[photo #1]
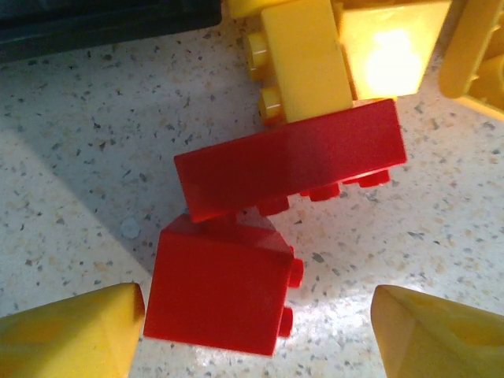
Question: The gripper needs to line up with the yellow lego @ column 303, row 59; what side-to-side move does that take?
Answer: 12 millimeters right

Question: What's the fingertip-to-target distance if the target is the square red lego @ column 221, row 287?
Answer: around 14 millimeters

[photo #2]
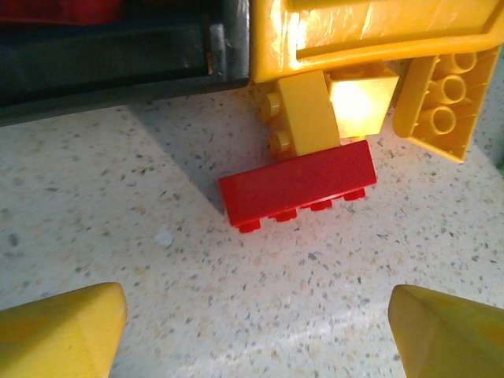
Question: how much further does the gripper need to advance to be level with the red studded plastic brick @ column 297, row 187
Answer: around 40 millimeters

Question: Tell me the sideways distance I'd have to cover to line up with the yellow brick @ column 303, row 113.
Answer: 18 millimeters right

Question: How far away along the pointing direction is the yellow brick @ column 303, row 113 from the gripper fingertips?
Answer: around 55 millimeters

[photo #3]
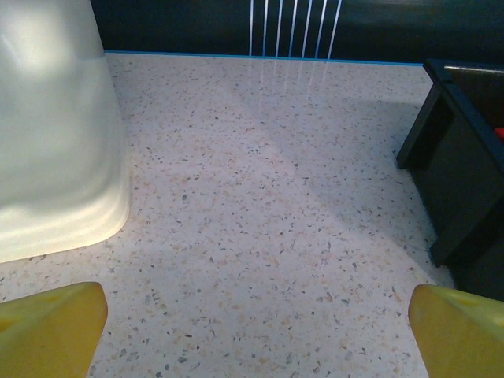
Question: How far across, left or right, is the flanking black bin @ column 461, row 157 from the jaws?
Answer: 123 millimeters right

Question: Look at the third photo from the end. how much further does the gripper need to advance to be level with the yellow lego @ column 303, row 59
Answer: around 23 millimeters

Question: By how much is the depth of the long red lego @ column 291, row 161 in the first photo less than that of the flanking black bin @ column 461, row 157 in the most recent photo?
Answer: 99 millimeters

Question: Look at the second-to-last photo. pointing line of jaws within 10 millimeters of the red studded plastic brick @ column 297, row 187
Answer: no

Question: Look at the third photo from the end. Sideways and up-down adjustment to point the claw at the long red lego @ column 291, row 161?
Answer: 9 millimeters right, 41 millimeters up

